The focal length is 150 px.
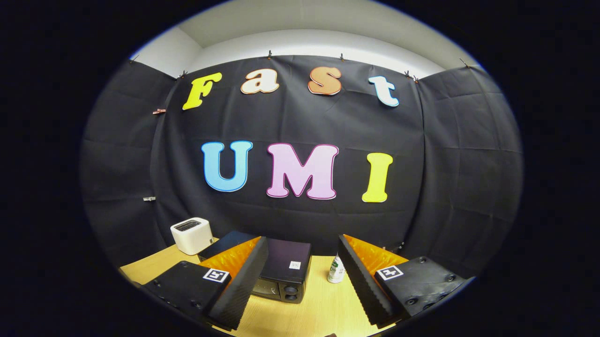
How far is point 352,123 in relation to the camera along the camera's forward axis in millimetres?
768

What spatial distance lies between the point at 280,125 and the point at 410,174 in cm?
84.1

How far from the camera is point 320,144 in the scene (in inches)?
30.50

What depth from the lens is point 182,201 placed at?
79.2cm

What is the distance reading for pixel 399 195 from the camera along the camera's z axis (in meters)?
0.794

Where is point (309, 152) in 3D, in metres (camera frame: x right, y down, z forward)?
(0.025, -0.131, 0.777)

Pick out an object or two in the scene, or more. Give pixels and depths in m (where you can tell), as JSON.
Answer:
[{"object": "white toaster", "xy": [192, 235], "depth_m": 0.513}, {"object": "table", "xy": [318, 309]}, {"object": "bottle", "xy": [336, 270], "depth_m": 0.438}]

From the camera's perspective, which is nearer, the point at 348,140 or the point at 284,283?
the point at 284,283

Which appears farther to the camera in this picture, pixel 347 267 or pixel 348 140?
pixel 348 140

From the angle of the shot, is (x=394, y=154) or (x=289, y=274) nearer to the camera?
(x=289, y=274)

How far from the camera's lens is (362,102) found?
0.759 meters

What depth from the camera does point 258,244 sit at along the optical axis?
0.122 m

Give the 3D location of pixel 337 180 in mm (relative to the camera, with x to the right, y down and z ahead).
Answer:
(175, 37, 787)

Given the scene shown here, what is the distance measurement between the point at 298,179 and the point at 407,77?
1.228m

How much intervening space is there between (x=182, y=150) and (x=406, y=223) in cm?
159.5

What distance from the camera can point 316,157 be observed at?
2.551 ft

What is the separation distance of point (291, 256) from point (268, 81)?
1.016m

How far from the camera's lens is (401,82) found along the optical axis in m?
0.742
